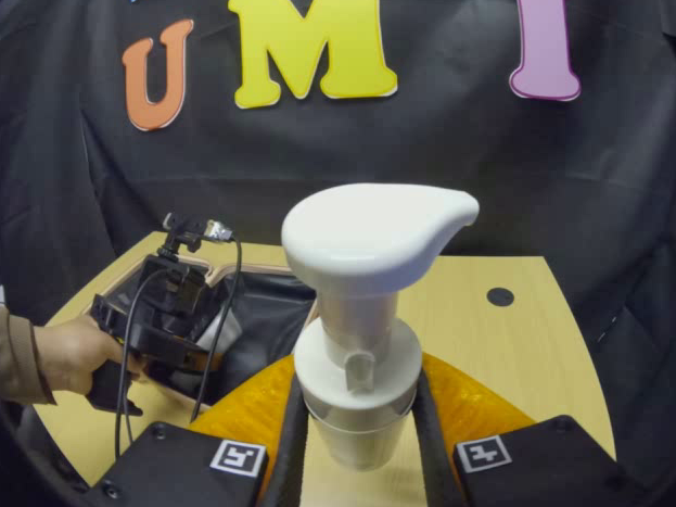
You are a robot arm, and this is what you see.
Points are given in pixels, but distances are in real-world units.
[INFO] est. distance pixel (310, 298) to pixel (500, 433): 54 cm
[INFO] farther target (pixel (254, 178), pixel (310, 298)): Pixel (254, 178)
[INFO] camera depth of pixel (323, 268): 7 cm
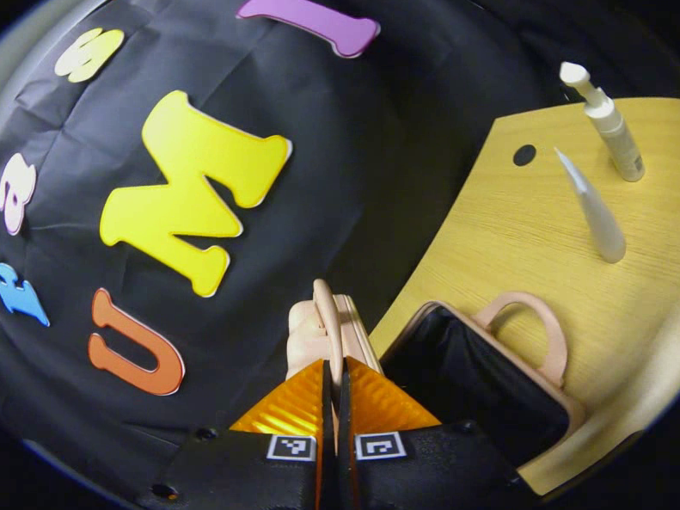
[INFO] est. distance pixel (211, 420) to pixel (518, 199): 89 cm
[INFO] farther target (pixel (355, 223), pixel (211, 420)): Pixel (211, 420)
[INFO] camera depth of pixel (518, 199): 38 cm
